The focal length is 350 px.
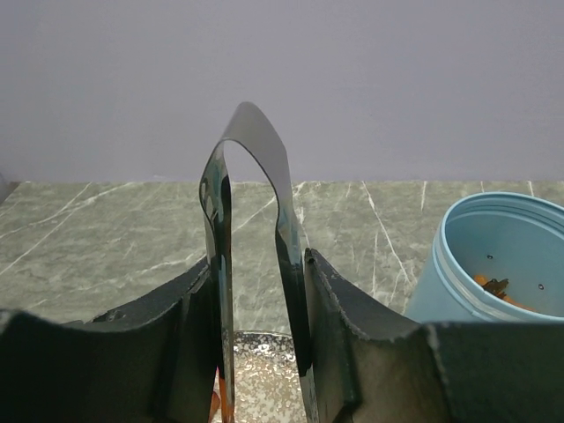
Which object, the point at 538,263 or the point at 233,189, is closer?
the point at 538,263

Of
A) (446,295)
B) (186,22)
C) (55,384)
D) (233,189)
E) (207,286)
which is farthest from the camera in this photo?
(233,189)

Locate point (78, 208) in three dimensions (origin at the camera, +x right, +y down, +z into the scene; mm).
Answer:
(-290, -8, 491)

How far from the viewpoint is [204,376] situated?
103mm

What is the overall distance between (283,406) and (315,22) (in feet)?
1.264

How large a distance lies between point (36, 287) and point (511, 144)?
62.6cm

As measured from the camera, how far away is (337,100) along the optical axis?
438mm

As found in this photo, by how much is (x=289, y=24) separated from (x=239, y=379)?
14.51 inches

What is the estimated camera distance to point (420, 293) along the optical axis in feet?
0.869

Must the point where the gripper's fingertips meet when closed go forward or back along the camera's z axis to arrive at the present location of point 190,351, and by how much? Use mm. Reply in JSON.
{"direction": "back", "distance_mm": 63}

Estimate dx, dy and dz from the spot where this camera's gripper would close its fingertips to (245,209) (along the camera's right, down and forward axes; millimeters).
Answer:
(-43, -24, 327)

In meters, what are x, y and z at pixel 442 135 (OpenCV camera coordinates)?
(0.218, -0.106, 0.461)

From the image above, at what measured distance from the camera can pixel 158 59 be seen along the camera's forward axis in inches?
16.37

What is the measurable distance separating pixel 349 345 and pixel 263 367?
28.0cm

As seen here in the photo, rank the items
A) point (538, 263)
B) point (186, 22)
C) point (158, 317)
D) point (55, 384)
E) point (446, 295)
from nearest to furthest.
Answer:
point (55, 384) < point (158, 317) < point (446, 295) < point (538, 263) < point (186, 22)

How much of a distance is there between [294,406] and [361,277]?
0.157 metres

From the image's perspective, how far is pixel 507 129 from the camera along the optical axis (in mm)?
451

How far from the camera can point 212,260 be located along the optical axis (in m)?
0.120

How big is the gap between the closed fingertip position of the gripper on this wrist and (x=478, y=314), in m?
0.139

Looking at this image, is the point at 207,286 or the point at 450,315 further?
the point at 450,315

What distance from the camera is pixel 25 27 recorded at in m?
0.400

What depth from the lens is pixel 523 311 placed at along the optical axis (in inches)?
7.20

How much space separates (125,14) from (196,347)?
0.419m

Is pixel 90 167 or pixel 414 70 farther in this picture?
pixel 90 167

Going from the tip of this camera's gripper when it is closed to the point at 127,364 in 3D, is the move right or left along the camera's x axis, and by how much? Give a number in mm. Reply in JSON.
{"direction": "left", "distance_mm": 18}

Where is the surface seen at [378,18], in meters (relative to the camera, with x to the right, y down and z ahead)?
(0.106, -0.212, 0.371)

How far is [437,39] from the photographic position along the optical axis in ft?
1.252
